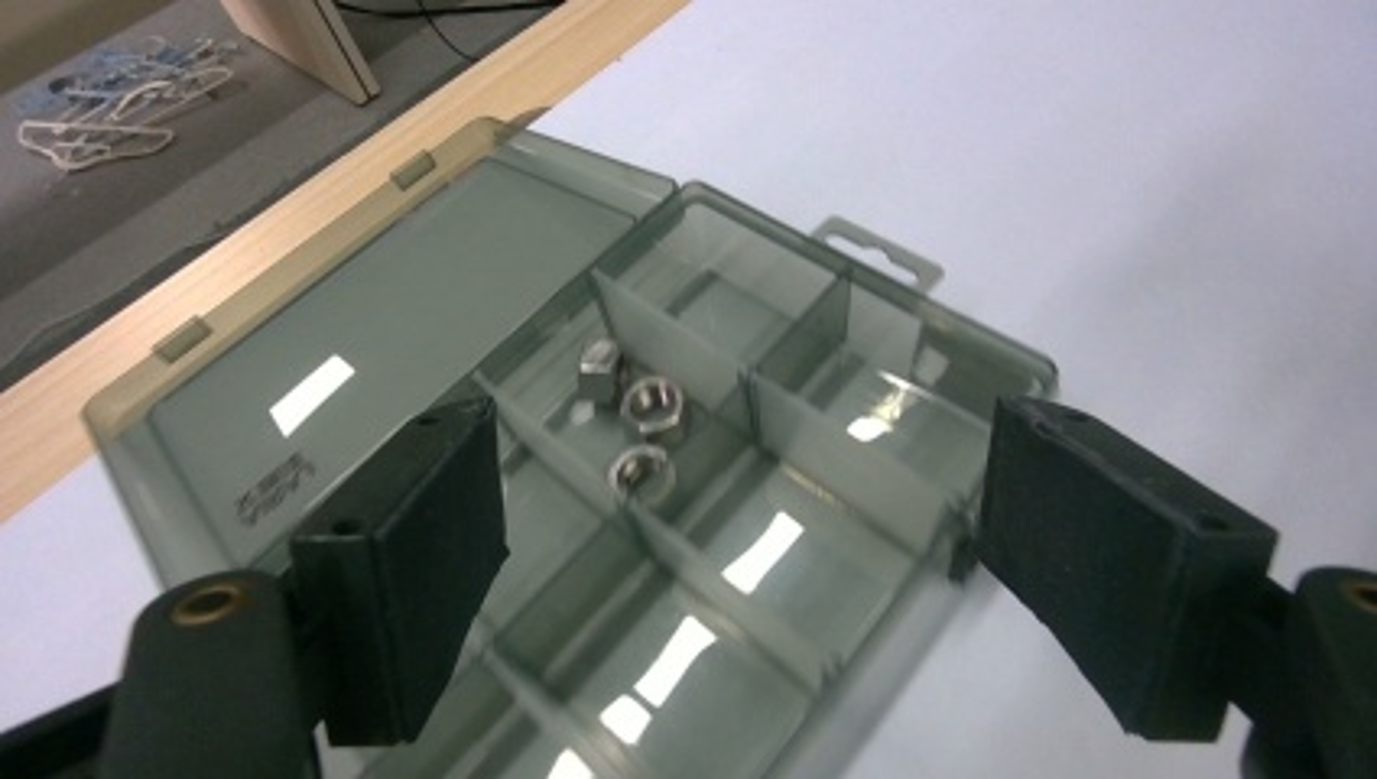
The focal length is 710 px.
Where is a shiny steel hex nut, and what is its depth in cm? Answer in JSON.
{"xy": [651, 404], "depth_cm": 23.0}
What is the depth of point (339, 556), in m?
0.064
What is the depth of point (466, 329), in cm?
26.6
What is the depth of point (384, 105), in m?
1.549
